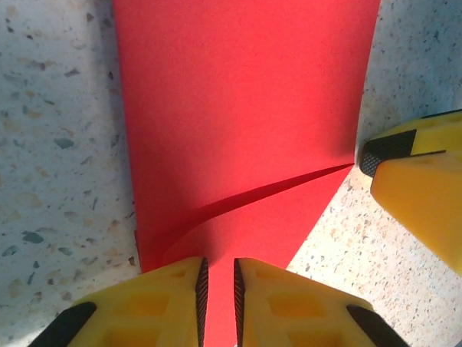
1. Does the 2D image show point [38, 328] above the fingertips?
no
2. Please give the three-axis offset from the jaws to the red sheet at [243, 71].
0 inches to the right, 2 inches up, 1 inch forward
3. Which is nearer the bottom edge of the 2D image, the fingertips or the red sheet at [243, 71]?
the fingertips
